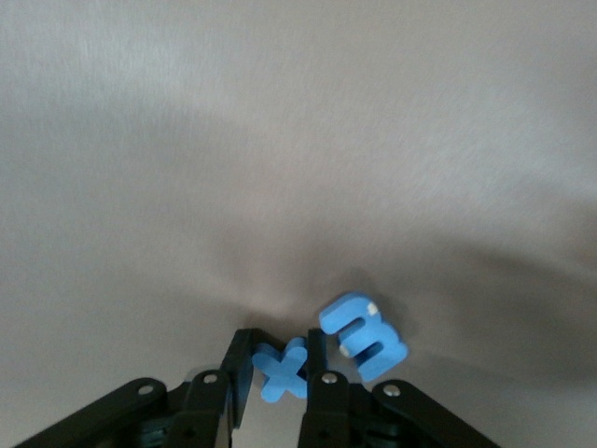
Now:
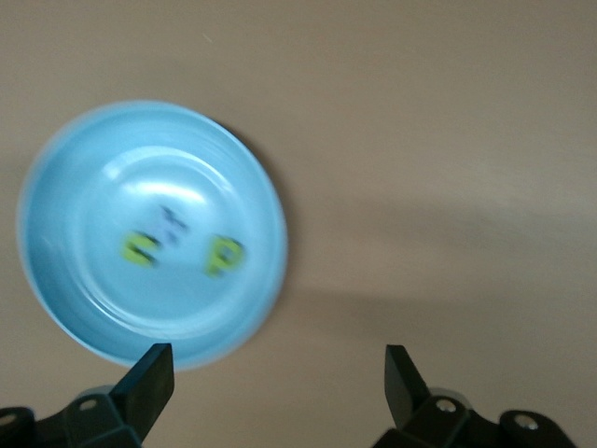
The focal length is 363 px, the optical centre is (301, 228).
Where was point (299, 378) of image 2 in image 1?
out of view
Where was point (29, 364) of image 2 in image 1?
out of view
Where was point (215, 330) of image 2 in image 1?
out of view
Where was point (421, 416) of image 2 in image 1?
on the gripper
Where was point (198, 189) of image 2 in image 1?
out of view
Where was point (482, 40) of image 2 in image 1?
out of view
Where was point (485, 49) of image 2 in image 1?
out of view
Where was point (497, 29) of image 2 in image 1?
out of view
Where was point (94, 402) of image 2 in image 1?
on the gripper
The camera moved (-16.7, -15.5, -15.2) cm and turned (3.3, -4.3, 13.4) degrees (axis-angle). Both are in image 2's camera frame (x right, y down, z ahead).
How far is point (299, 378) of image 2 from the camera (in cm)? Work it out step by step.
Same point in image 1: out of view, so can't triangulate
Estimated depth ≈ 30.3 cm
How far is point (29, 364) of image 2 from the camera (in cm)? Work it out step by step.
Same point in image 1: out of view, so can't triangulate
Estimated depth ≈ 30.8 cm
